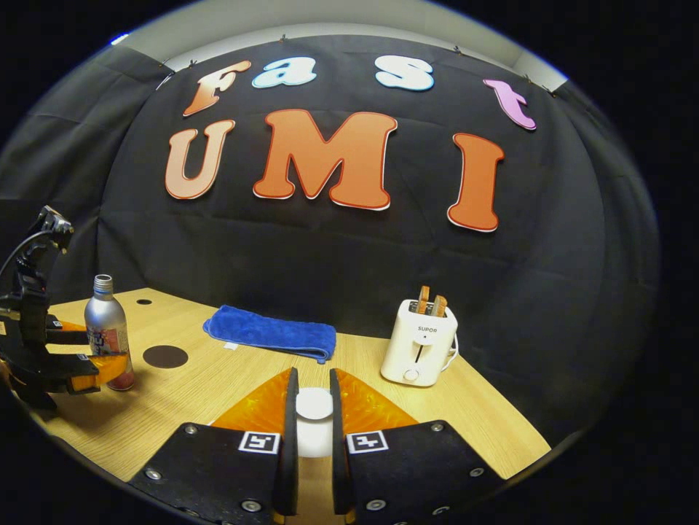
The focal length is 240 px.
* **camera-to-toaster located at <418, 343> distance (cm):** 38
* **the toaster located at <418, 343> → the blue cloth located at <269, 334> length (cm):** 35
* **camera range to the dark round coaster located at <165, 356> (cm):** 33
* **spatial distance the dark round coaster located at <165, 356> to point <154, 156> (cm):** 87
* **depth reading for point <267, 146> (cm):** 56
